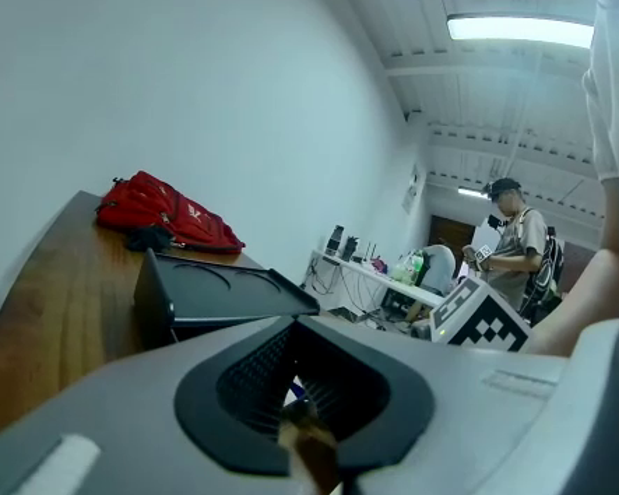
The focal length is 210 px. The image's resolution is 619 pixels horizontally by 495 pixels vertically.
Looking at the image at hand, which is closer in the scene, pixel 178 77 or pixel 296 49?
pixel 178 77

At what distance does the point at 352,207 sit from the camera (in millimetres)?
2021

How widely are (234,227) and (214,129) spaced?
0.521 m

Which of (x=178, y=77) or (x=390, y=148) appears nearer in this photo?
(x=178, y=77)

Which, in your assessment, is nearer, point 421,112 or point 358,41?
point 358,41

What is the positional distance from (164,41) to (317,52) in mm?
983

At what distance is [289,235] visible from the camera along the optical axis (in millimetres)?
1471

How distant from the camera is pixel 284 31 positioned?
82.4 centimetres

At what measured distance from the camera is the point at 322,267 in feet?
5.899

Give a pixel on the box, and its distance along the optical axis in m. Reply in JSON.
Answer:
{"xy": [207, 287], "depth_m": 0.250}

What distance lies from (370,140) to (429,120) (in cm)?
147.6

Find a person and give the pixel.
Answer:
[520,241]

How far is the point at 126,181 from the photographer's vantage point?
534mm

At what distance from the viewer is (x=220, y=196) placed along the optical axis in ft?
3.196

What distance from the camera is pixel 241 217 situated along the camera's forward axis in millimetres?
1117

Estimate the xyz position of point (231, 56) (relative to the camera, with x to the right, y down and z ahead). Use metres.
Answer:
(-0.355, -0.894, 0.709)

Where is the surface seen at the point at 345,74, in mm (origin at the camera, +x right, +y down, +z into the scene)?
(317, -1330, 1321)

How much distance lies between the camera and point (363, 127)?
1.736 metres

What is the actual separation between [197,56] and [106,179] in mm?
652
